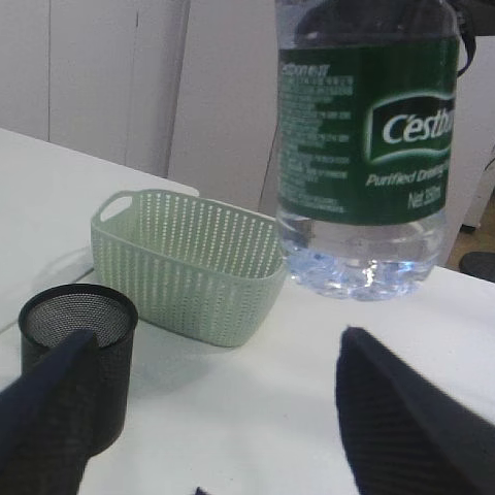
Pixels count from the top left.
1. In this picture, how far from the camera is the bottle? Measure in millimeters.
155 millimetres
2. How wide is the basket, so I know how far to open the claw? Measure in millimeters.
199 millimetres
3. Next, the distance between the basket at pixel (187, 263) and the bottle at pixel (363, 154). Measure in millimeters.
330 millimetres
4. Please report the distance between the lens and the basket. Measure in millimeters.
473 millimetres
